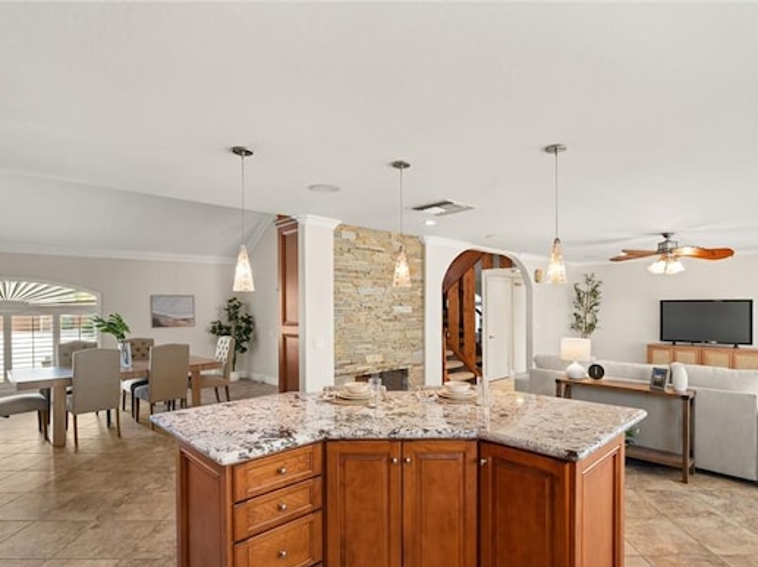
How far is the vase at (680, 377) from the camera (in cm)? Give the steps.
Opposite edges: (678, 362), (680, 392)
Physical size ~ 26.8 cm
Size in pixels = sqrt((680 - 678)**2 + (392 - 362)**2) = 30 px
Focal length ~ 450 px
Distance from the camera = focal length * physical size / size in pixels = 450 * 26.8 / 30 = 402.0 cm
